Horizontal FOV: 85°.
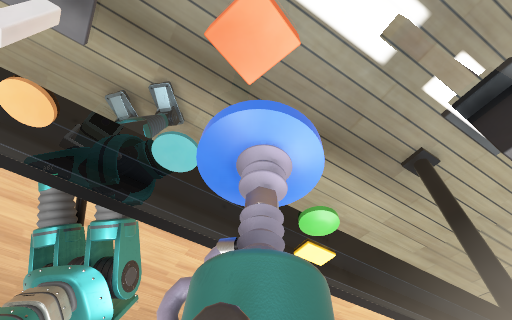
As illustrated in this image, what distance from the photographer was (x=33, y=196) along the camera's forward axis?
5.319ft

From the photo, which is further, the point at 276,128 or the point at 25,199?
the point at 25,199

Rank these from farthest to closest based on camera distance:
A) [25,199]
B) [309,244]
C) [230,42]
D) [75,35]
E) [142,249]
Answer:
[142,249]
[25,199]
[309,244]
[75,35]
[230,42]

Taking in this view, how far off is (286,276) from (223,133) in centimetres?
6.9

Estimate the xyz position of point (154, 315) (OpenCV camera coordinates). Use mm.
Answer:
(-927, 1421, 2561)

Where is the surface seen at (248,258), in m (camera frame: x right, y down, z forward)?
(-0.002, 0.024, 0.068)

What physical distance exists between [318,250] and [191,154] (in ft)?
0.876

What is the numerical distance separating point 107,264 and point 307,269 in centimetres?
80.7

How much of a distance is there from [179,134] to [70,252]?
26.82 inches

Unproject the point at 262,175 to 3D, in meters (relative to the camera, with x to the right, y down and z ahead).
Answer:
(0.002, 0.006, 0.108)

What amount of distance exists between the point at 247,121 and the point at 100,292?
2.481ft

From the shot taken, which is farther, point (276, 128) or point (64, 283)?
point (64, 283)

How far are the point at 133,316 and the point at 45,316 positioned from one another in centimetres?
239.7

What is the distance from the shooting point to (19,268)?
2145mm

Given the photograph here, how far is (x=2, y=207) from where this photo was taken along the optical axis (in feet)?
5.567

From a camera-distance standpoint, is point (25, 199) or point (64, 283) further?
point (25, 199)

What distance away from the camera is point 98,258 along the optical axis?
0.756 metres

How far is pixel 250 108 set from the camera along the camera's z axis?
115 mm

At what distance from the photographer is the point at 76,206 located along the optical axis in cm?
88.8

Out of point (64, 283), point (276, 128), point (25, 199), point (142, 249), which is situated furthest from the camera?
point (142, 249)

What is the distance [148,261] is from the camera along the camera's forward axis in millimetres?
1997

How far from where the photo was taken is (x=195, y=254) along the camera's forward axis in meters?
1.913

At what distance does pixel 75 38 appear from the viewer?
26.7 cm
